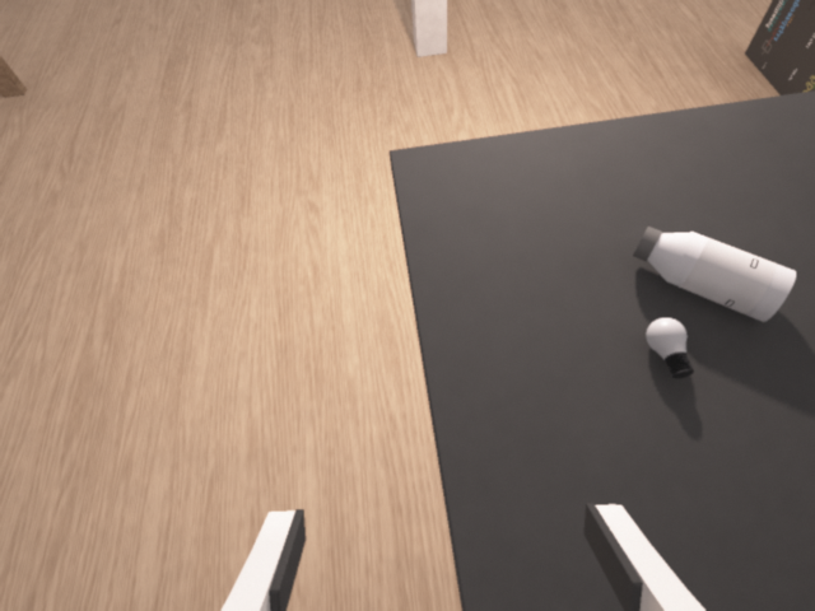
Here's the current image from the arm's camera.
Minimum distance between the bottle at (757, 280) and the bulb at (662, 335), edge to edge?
4.0 cm.
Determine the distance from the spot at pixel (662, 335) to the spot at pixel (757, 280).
9.0 cm.
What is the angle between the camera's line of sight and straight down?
32°.
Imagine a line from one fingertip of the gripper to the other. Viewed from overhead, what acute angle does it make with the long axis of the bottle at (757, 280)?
35°.
